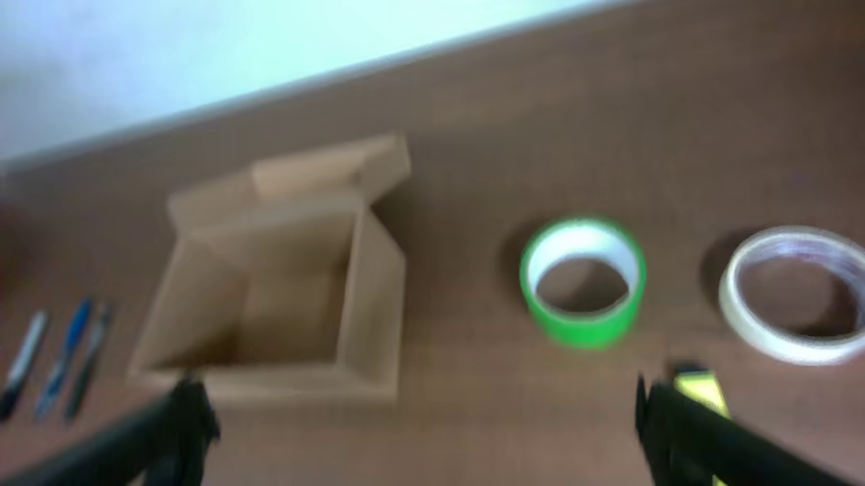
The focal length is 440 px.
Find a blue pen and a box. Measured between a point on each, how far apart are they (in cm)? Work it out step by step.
Blue pen: pixel (83, 315), depth ≈ 54.6 cm
Box: pixel (275, 317), depth ≈ 45.4 cm
Gap across the image ≈ 27.5 cm
Depth gap = 54.6 - 45.4 = 9.2 cm
Straight-line distance = sqrt(gap across the image^2 + depth gap^2) = sqrt(27.5^2 + 9.2^2) = 29.0 cm
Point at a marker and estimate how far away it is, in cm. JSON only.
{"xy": [19, 370], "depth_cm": 52.9}
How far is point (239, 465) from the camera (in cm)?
38.5
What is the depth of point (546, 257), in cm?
37.3
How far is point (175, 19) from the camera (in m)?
0.56
